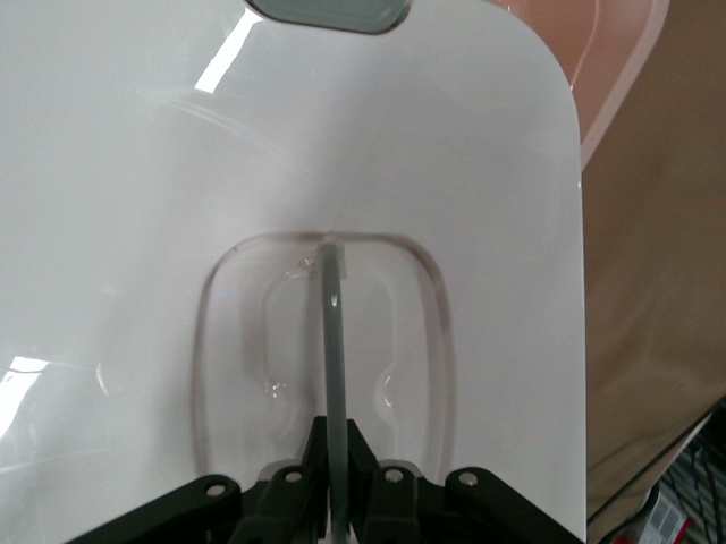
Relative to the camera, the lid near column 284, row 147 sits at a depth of 19 cm.
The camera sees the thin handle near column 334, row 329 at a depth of 15 cm.
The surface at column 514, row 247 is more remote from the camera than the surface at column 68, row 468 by 8 cm.
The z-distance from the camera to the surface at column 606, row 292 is 53 cm.
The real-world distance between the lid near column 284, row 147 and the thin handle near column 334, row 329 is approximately 9 cm.
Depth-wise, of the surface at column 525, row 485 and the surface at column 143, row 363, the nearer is the surface at column 143, row 363.
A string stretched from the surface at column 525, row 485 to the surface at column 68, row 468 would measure 24 cm.
